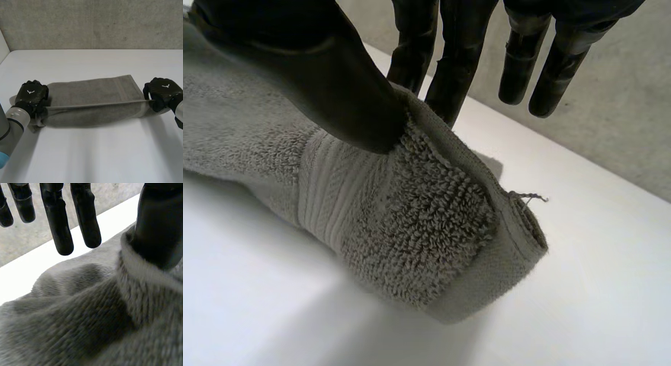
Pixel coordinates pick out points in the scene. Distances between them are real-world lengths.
Question: Straight-line distance, the spot at pixel [99, 183] to the spot at pixel [40, 252]? Reply in plain English.
Answer: It's about 358mm.

Question: Straight-line distance, the spot at pixel [3, 254] to the spot at pixel [129, 197]? Reply in plain English.
Answer: It's about 559mm.

Question: Straight-line distance, the spot at pixel [12, 227] to the spot at pixel [19, 250]? Reply in plain English.
Answer: It's about 83mm.

Question: From where this photo was taken, how far away is the spot at pixel [19, 250]? Reply in plain English.
Answer: That's 626mm.

